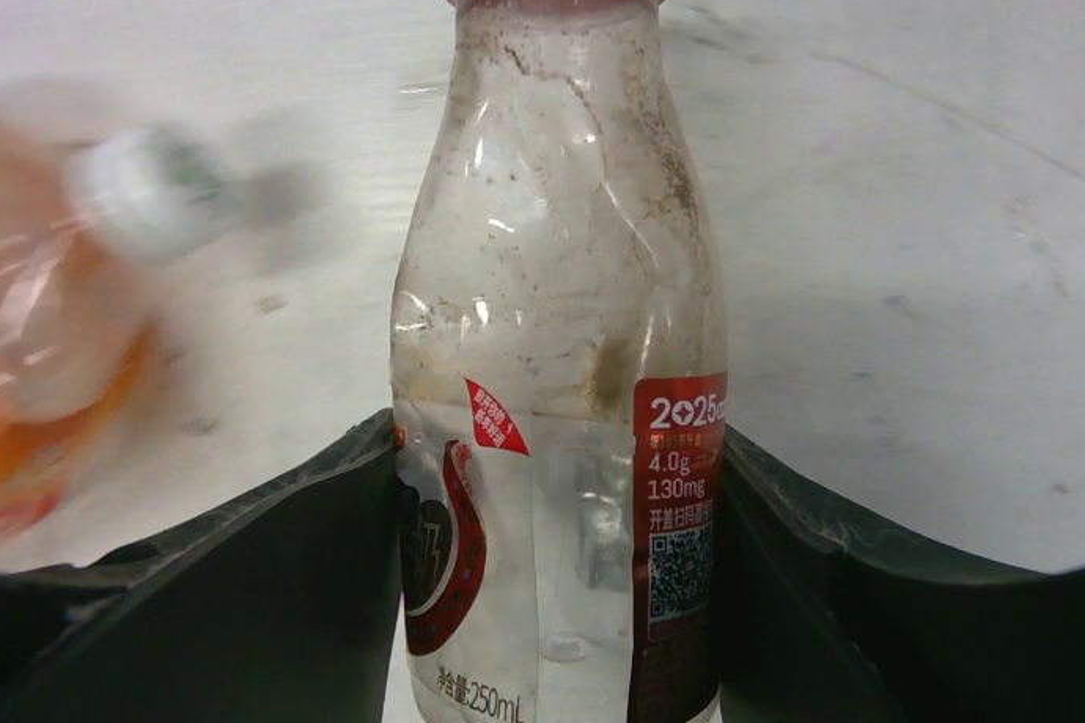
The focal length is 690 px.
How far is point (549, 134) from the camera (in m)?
0.100
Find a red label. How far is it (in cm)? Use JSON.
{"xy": [676, 404], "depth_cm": 9.6}
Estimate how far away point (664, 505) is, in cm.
9.6
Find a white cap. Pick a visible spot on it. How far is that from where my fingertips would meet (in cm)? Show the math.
Where the fingertips would meet: pixel (553, 428), depth ~ 14.9 cm
White cap: pixel (148, 187), depth ~ 15.0 cm
Forward = object depth - fingertip depth = 15.0 - 14.9 = 0.1 cm
Right of the fingertips ~ -9.0 cm
Down from the fingertips ~ -5.3 cm
Distance = sqrt(forward**2 + right**2 + down**2) = sqrt(0.1**2 + (-9.0)**2 + (-5.3)**2) = 10.4 cm
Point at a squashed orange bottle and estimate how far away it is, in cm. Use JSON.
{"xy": [36, 228], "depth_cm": 16.9}
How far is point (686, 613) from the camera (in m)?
0.098
